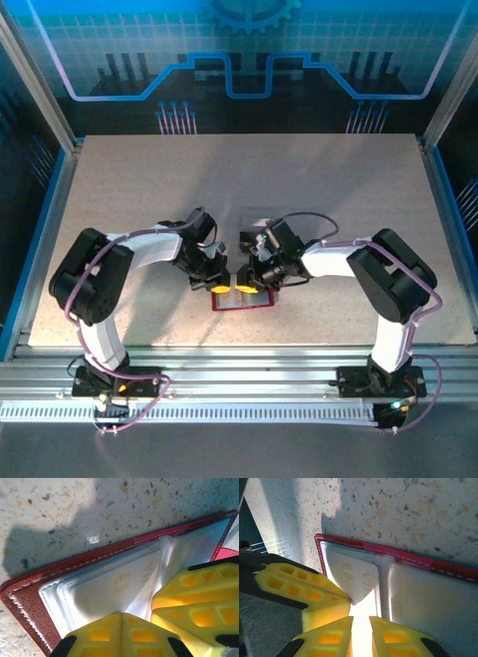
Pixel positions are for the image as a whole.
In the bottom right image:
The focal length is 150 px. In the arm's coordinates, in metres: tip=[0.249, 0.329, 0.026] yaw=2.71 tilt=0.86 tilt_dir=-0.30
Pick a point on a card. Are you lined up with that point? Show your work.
Card: pixel (351, 576)
Where the gripper would land if it went straight down: (370, 616)
Offset right in the picture ≈ -0.020 m
Offset up in the picture ≈ 0.022 m
Picture right, in the arm's axes = (cos(yaw), sin(yaw)) = (cos(2.71), sin(2.71)) = (-0.908, 0.418)
Picture up, in the arm's axes = (-sin(yaw), cos(yaw)) = (-0.418, -0.908)
Move = offset right × picture right + offset up × picture up = -0.020 × (-0.908, 0.418) + 0.022 × (-0.418, -0.908) = (0.009, -0.028) m
Target = tip + move = (0.249, 0.329) + (0.009, -0.028) = (0.258, 0.301) m
Length of the move = √(0.009² + (-0.028)²) = 0.029 m
Lined up (within 0.02 m)? 0.029 ≥ 0.02, so no
